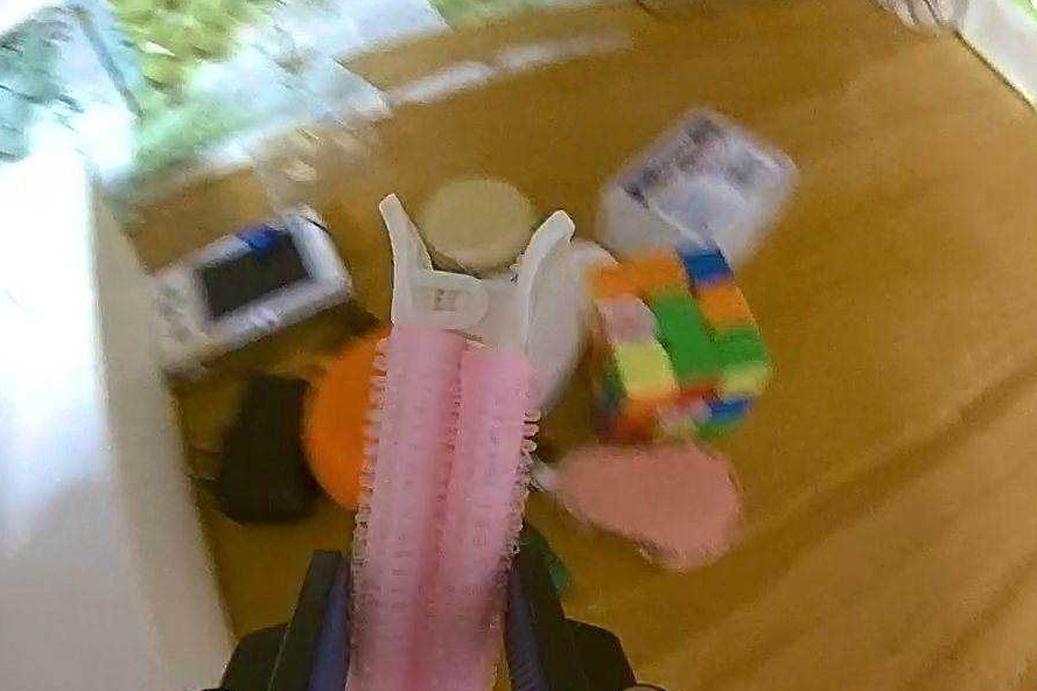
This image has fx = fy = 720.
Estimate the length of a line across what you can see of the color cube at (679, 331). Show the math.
True size: about 6.9 cm
Opposite edges: (674, 250), (686, 437)
Size in pixels = sqrt((686 - 674)^2 + (437 - 250)^2) = 187 px
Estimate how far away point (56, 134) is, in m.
0.412
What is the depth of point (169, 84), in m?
0.421
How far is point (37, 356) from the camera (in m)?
0.334
